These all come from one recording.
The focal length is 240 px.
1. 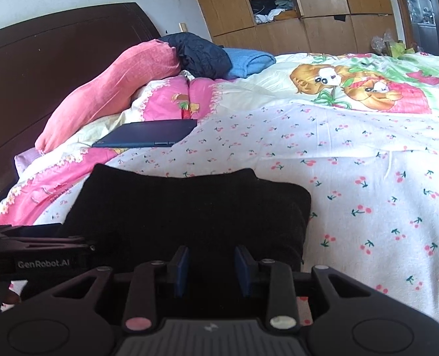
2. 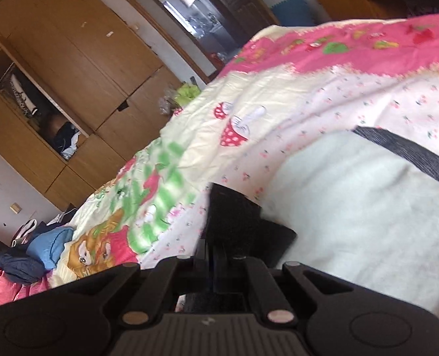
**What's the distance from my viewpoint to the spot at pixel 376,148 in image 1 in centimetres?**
23.6 centimeters, roughly.

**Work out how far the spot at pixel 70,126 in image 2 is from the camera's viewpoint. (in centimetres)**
Somewhere near 214.9 centimeters.

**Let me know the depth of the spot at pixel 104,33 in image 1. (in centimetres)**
Close to 89.3 centimeters.

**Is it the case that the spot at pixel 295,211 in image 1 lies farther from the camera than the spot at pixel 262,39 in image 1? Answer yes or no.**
no

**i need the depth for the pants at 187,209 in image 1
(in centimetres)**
The pants at 187,209 in image 1 sits about 17.6 centimeters away.

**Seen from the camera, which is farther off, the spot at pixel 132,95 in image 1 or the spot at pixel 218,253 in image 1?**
The spot at pixel 132,95 in image 1 lies farther out.

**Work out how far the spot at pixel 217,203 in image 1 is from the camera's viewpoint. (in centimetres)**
I'd estimate 17.7 centimeters.

